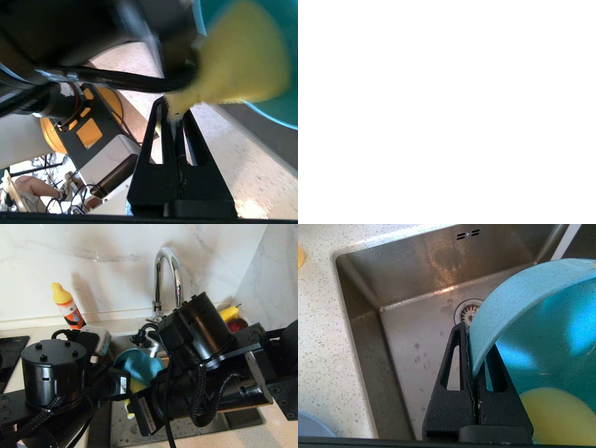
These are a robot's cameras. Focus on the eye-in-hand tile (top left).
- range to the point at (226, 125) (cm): 28
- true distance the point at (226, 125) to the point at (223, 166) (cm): 6
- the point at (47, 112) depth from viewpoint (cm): 42
